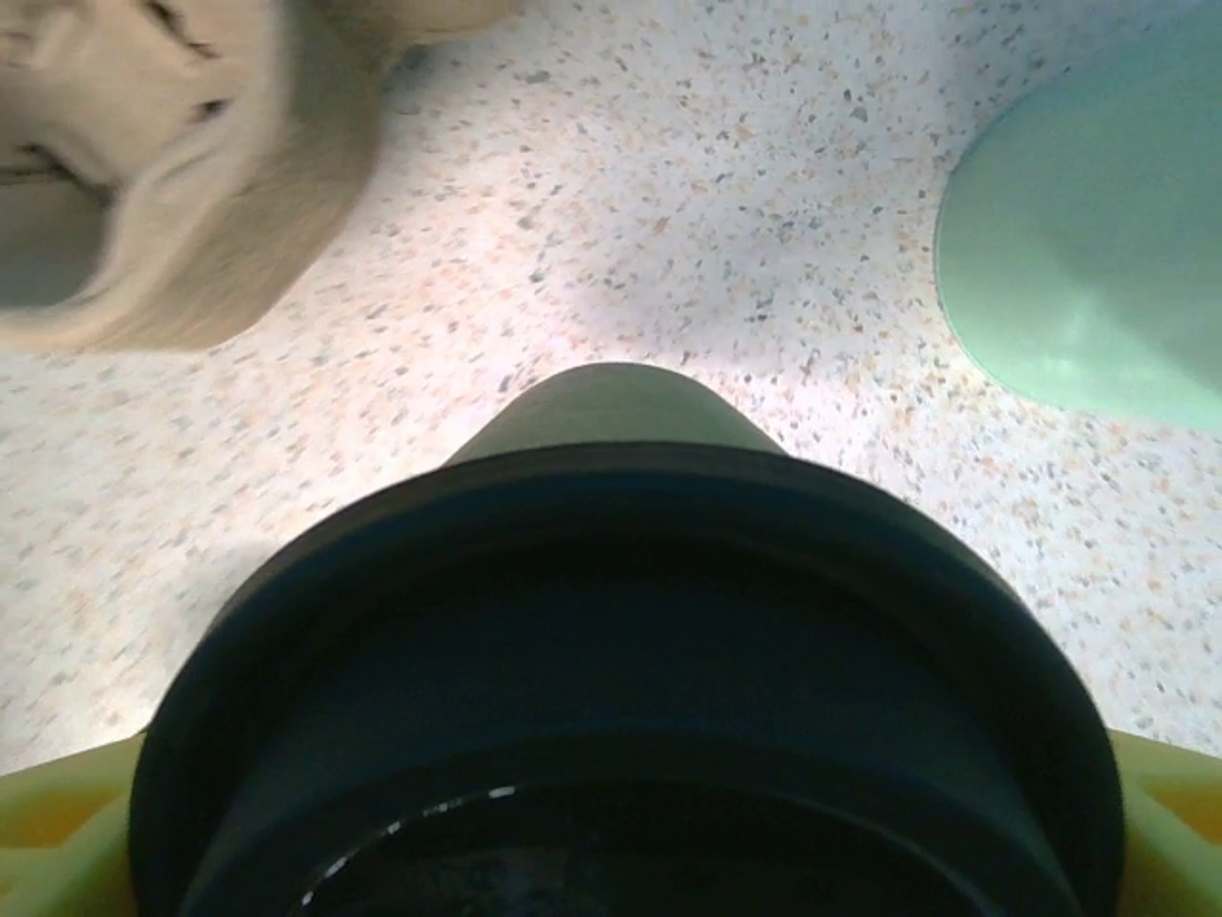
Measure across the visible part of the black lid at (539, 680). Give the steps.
Real size ≈ 7.7 cm
Opposite edges: (176, 680), (1077, 680)
Size in the image = 1077 - 176 = 901 px
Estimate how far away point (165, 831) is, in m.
0.064
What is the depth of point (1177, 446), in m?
0.252
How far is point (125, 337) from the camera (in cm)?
15.8
